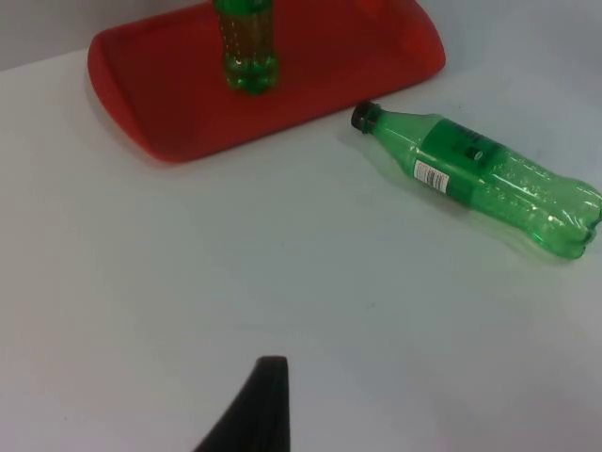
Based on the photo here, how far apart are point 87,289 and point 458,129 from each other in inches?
13.74

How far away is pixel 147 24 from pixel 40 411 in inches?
18.91

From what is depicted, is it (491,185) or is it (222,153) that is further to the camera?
(222,153)

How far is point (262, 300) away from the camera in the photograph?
0.468 metres

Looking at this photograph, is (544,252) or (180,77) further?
(180,77)

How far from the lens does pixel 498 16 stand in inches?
28.89

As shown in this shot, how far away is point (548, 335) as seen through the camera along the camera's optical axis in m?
0.445

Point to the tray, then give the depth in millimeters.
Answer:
[170, 104], 623 millimeters

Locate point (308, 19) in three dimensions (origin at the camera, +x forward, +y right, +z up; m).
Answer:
(0.728, 0.004, 0.272)

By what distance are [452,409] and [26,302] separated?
341 millimetres

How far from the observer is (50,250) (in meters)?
0.503

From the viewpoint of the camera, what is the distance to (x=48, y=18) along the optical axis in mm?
654

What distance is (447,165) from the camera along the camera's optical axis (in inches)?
19.83

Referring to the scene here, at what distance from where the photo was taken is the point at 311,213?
1.730 feet

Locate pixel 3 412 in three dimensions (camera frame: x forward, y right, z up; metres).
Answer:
(0.411, -0.213, -0.125)

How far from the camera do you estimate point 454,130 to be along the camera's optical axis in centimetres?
51.8

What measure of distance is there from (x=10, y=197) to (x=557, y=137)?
1.755 feet

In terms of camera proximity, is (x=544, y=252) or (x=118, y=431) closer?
(x=118, y=431)
